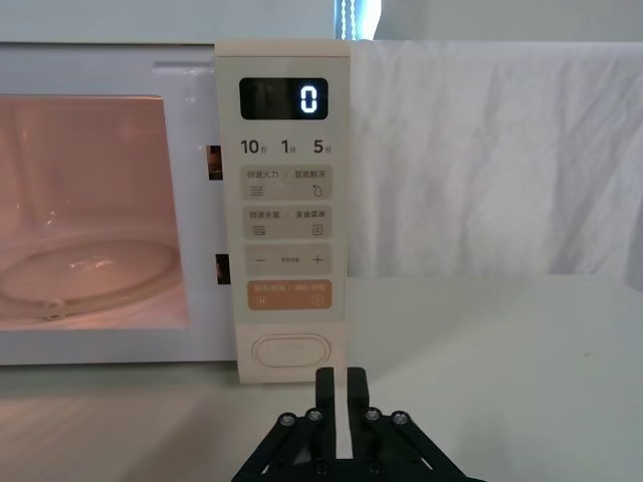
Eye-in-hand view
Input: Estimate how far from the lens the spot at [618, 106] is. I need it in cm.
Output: I'd say 55.0cm.
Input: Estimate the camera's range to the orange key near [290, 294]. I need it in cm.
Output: I'd estimate 27.8cm.
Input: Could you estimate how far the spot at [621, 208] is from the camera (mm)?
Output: About 597mm.
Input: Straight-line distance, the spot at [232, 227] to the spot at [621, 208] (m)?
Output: I get 0.618m.
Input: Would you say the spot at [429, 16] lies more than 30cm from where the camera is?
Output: Yes.
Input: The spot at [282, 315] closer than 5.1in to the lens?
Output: No.
